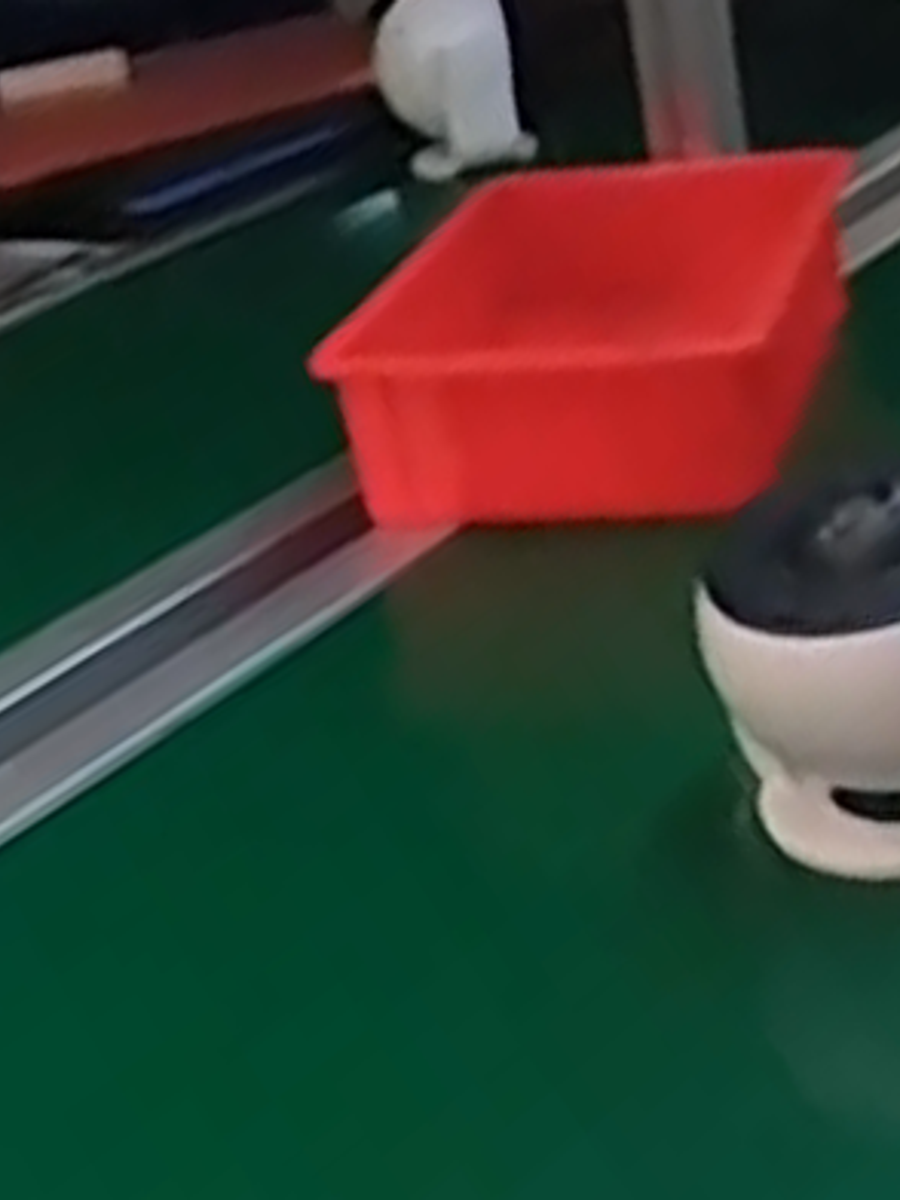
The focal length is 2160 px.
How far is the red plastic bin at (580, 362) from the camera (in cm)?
110.8
